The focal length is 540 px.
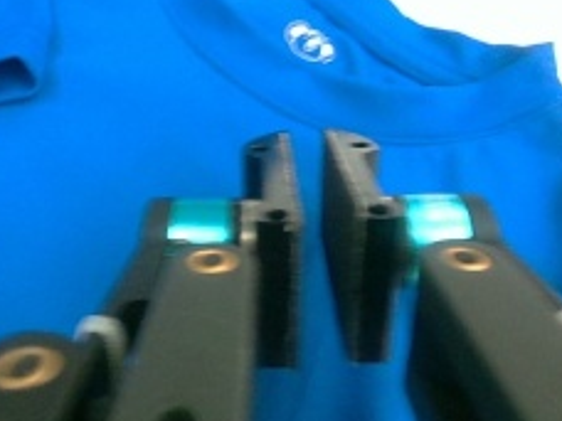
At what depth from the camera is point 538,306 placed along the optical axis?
65 mm

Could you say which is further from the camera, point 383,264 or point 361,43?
point 361,43

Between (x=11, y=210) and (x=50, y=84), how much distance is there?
3.8cm

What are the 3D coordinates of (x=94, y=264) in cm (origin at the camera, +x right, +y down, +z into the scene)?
(-4.3, 1.2, 12.2)

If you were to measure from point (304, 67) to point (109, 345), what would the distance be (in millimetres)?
109

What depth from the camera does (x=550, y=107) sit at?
0.481 feet

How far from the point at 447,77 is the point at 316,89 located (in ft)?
0.135

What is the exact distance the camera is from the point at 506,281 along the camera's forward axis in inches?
2.74

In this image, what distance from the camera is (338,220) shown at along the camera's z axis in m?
0.096

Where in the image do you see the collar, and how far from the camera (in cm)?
[370,72], 15.9 cm

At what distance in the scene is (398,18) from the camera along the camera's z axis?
6.67 inches

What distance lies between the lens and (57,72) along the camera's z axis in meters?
0.144

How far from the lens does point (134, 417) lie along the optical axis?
0.048 metres

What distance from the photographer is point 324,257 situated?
0.113 metres

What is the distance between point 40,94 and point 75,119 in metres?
0.013

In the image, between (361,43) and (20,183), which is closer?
(20,183)

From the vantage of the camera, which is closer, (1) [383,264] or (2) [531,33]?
(1) [383,264]

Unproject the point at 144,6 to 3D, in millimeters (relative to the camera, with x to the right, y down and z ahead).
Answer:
(-42, -63, 159)
